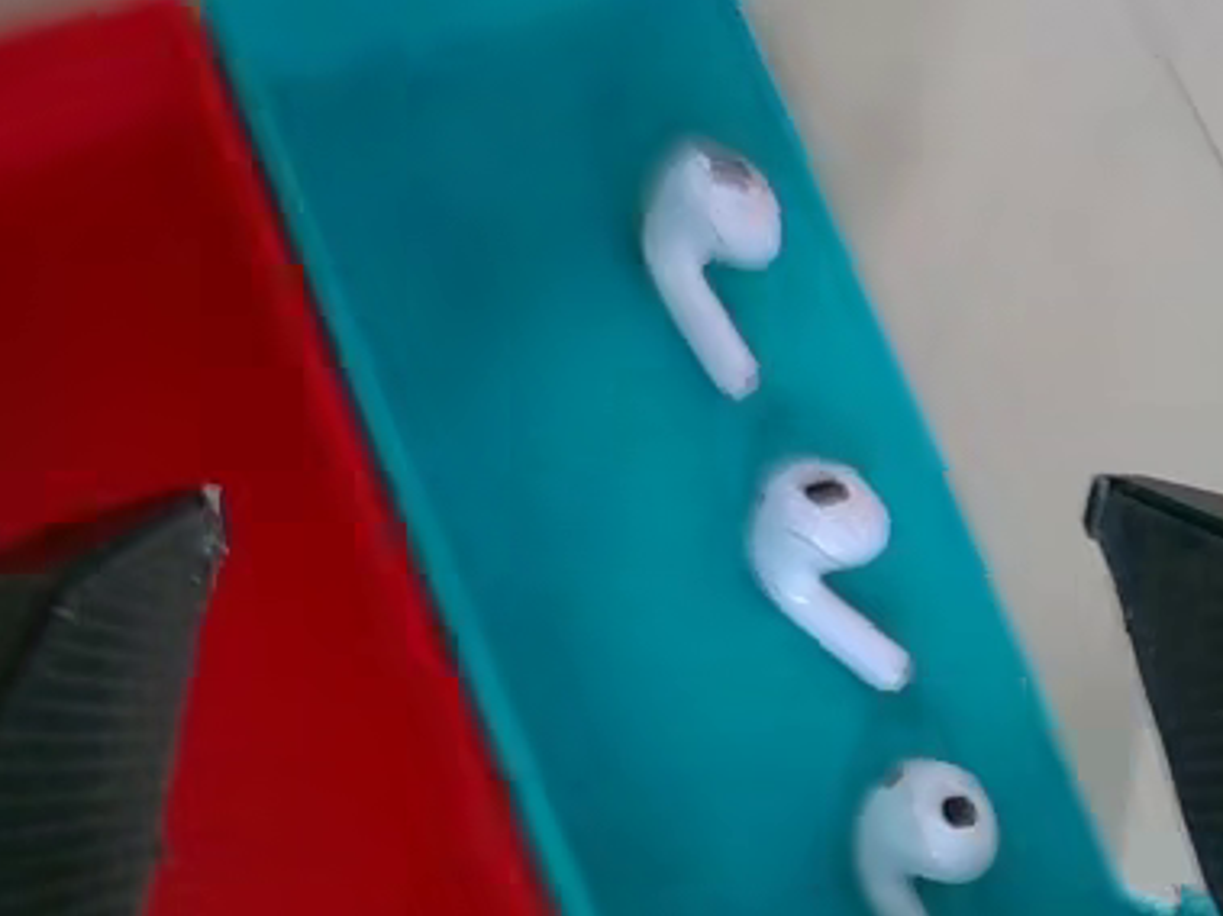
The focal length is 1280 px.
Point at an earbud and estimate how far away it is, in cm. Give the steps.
Position in the image: (711, 201)
Opposite edges: (693, 345), (725, 151)
Apparent size = √((725 - 693)² + (345 - 151)²) = 197 px
Physical size ≈ 3.1 cm
Depth = focal length · physical size / apparent size = 1280 · 3.1 / 197 = 20.1 cm
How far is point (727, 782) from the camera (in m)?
0.189
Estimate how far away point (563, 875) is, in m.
0.161
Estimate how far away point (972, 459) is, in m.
0.208
